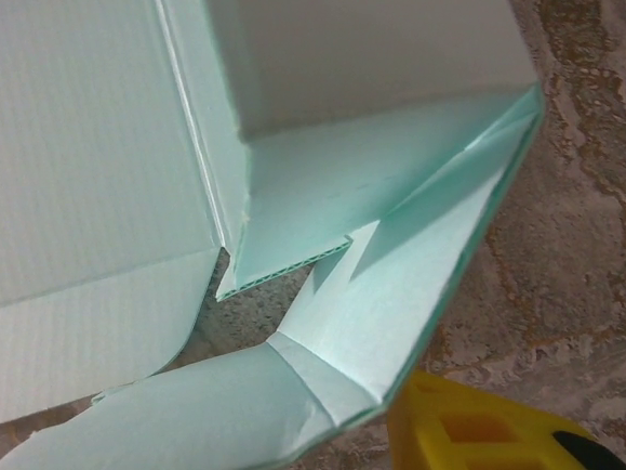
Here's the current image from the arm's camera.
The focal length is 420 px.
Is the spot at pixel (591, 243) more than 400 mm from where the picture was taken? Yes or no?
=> no
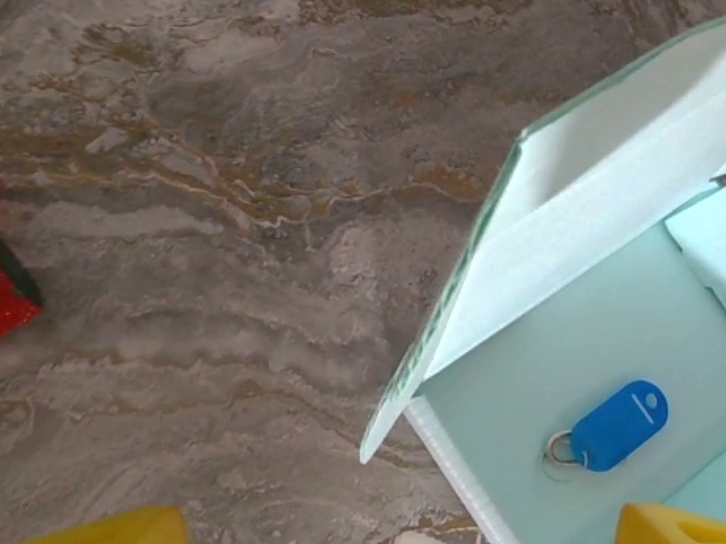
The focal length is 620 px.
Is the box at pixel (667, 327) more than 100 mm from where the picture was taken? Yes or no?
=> yes
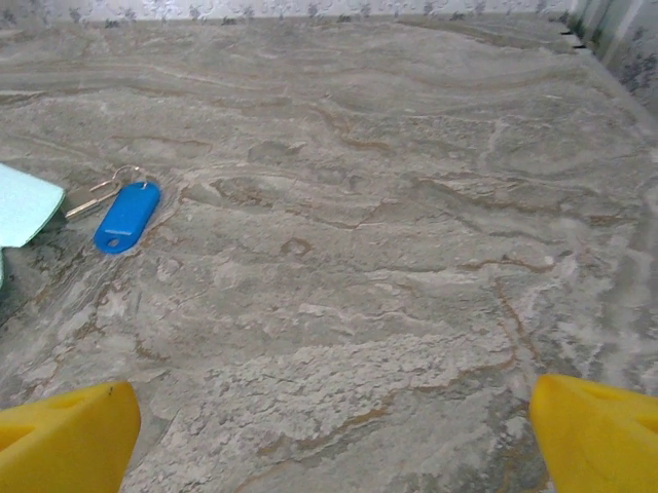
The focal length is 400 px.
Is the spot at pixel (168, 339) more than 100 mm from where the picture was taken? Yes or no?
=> yes
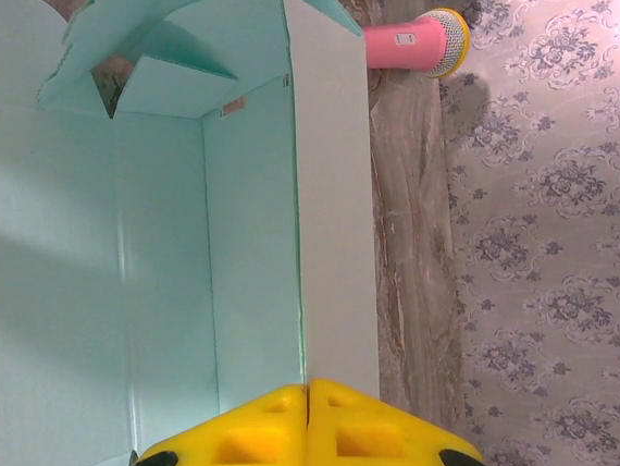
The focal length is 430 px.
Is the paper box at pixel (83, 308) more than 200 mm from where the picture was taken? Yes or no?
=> no
